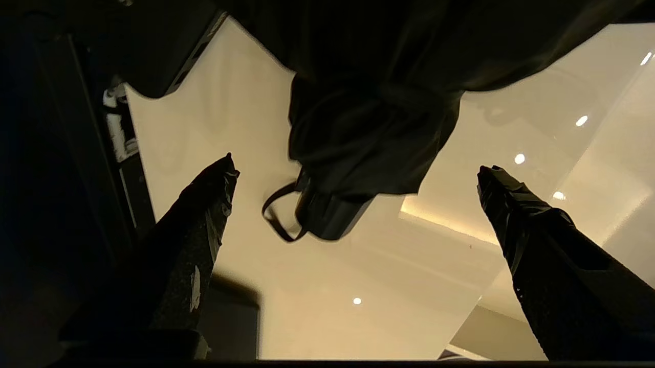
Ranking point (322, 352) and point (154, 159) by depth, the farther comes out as point (322, 352).
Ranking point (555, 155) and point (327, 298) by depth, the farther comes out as point (327, 298).
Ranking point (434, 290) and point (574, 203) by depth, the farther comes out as point (574, 203).
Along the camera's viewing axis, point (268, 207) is twenty-four centimetres out.
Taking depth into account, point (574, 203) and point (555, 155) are fourteen centimetres apart.
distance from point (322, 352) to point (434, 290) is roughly fourteen centimetres
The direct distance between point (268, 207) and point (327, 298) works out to nine centimetres.
